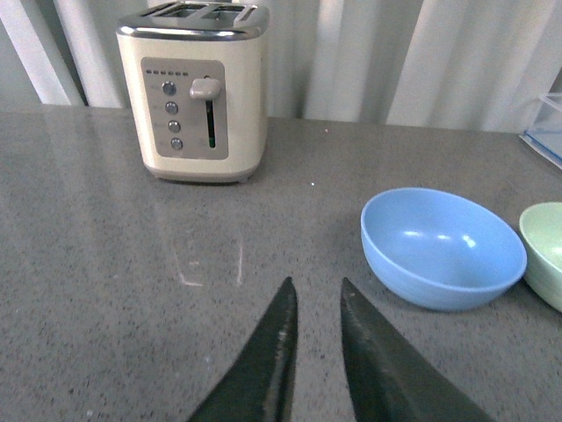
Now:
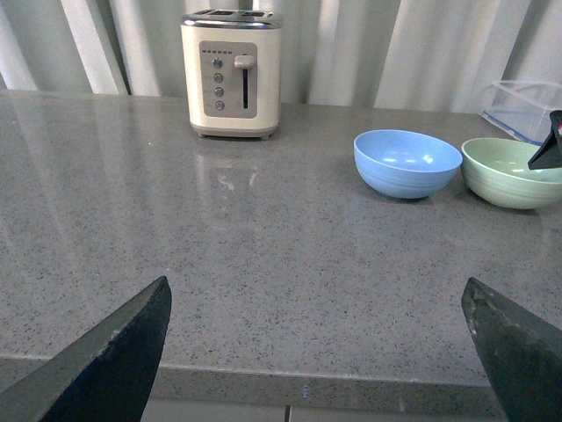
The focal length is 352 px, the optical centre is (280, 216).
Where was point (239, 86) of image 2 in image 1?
[201, 119]
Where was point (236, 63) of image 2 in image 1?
[192, 92]
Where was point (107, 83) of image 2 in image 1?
[56, 91]
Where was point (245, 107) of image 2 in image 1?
[212, 146]
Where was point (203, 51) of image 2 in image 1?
[147, 72]
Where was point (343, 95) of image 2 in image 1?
[348, 108]
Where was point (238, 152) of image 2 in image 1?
[204, 206]
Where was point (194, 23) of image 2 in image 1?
[134, 31]
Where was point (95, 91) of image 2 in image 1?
[43, 101]
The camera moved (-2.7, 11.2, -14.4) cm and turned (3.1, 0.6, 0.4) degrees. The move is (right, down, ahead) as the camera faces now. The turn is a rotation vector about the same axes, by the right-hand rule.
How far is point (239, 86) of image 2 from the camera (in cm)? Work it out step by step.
Same point in image 1: (201, 119)
Lens distortion: small
Corrected for the turn = (201, 119) rotated by (-3.1, -0.6, -0.4) degrees = (198, 140)
Shift in y = 140 - 86 = 54 px
Pixels from centre = 140 - 216 = -76 px
Depth = (focal length × move down - pixels from centre × move ahead) / shift = (352 × 11.2 - (-76) × (-14.4)) / 54 = (3942.4 - 1094.4) / 54 = 2848 / 54 = 52.7 cm
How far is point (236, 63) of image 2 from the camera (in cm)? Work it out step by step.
Same point in image 1: (192, 92)
Lens distortion: small
Corrected for the turn = (192, 92) rotated by (-3.1, -0.6, -0.4) degrees = (189, 113)
Shift in y = 113 - 63 = 50 px
Pixels from centre = 113 - 216 = -103 px
Depth = (focal length × move down - pixels from centre × move ahead) / shift = (352 × 11.2 - (-103) × (-14.4)) / 50 = (3942.4 - 1483.2) / 50 = 2459.2 / 50 = 49.2 cm
